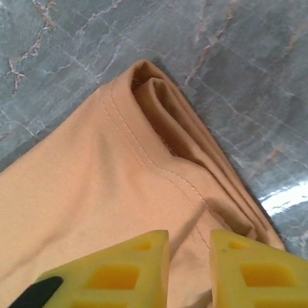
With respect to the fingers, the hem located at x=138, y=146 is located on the left.
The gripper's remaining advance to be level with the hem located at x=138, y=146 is 5 cm.
